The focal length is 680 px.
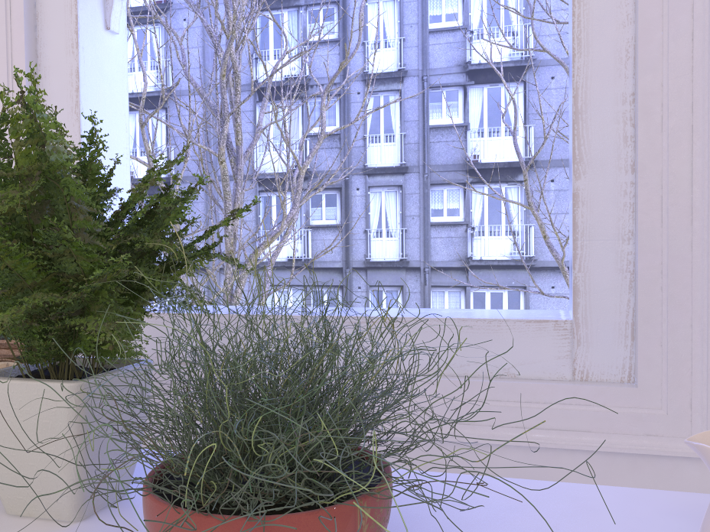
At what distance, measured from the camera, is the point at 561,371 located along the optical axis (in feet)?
4.00

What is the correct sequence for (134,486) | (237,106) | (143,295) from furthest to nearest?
(237,106)
(134,486)
(143,295)

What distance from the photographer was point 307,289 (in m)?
4.86

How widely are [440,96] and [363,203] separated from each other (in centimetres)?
89

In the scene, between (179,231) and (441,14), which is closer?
(179,231)

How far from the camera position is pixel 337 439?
22.9 inches

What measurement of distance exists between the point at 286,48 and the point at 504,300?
2.12 m

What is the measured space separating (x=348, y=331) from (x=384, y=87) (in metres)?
3.61

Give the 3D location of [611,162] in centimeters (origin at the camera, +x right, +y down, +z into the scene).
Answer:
(45, -18, 119)

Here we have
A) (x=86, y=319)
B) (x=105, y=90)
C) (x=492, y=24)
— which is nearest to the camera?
(x=86, y=319)

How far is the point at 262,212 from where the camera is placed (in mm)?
4938

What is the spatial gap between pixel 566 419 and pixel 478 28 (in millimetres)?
3795

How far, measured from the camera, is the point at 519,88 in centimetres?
442

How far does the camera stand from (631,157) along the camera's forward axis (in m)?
1.18

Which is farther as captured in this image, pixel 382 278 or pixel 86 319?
pixel 382 278

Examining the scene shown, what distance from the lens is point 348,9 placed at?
4.71m

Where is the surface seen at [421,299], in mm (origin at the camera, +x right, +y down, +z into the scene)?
(452, 227, 4636)

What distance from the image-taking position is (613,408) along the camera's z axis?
3.81 feet

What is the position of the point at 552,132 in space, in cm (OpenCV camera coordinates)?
(127, -86, 437)

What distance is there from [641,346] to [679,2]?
1.87 feet

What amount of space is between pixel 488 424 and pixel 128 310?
27.0 inches

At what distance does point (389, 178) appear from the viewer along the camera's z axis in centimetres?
467

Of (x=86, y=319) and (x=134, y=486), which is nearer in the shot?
(x=86, y=319)
